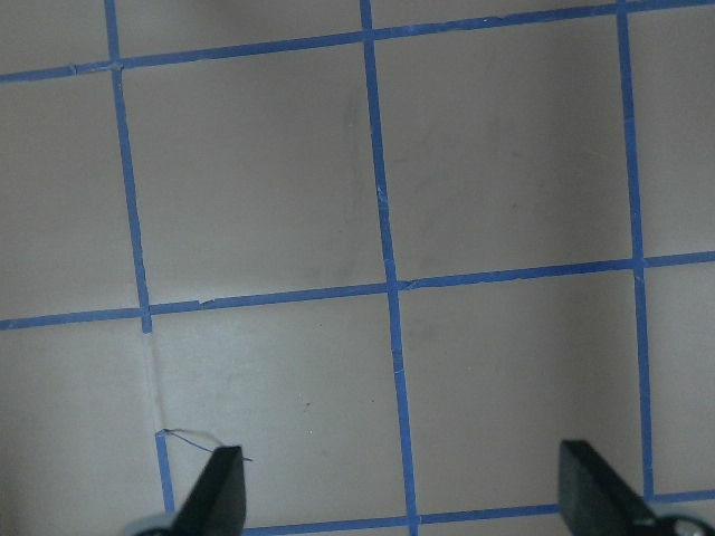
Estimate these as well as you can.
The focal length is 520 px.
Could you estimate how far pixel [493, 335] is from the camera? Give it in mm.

509 millimeters.

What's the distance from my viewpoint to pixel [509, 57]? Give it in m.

0.487 meters.

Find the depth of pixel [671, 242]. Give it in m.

0.498 meters.

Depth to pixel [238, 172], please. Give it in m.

0.502 meters.

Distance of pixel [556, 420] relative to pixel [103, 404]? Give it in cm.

45.5 centimeters.

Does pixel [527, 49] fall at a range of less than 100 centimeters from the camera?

Yes.

